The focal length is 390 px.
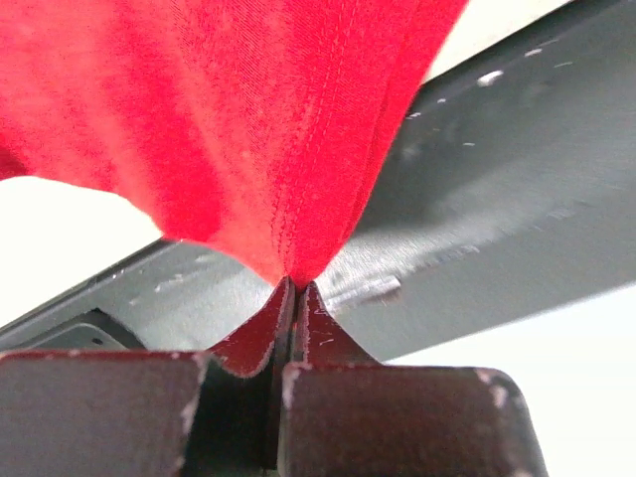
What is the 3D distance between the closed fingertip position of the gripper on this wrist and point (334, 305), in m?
0.045

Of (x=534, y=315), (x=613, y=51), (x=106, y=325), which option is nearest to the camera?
(x=613, y=51)

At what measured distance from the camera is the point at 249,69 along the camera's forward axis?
4.94 inches

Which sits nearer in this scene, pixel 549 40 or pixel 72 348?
pixel 549 40

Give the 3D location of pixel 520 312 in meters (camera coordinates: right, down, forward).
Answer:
(0.097, 0.034, 0.183)

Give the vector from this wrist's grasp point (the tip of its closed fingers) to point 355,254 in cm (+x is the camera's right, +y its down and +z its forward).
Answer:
(2.3, -1.2, 2.0)

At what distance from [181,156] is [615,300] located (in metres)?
0.198

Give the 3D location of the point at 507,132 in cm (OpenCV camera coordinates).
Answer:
(6.5, -3.7, 13.2)

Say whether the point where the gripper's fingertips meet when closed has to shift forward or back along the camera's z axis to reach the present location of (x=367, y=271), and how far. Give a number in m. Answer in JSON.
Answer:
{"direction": "forward", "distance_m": 0.026}

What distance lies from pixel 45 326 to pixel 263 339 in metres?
0.196

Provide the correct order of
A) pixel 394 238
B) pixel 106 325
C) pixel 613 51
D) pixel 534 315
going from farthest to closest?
pixel 106 325 > pixel 534 315 > pixel 394 238 > pixel 613 51

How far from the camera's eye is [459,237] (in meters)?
0.159

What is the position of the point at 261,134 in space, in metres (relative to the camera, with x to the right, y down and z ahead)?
(-0.019, -0.037, 0.137)

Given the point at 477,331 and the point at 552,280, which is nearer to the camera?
the point at 552,280

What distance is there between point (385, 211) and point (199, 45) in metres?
0.088

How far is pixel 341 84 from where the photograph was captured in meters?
0.123

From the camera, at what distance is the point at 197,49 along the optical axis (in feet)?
0.405

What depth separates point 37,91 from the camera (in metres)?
0.137

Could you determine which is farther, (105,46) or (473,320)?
(473,320)

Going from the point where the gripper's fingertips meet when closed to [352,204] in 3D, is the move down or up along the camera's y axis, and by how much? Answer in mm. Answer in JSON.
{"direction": "up", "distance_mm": 31}

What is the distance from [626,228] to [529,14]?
93 millimetres

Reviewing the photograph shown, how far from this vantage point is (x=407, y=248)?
16.5cm

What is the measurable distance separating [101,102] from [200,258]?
0.075 m

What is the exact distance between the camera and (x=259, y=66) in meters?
0.125

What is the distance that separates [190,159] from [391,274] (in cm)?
9.8

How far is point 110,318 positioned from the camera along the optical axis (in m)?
0.216

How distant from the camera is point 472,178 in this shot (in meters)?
0.143
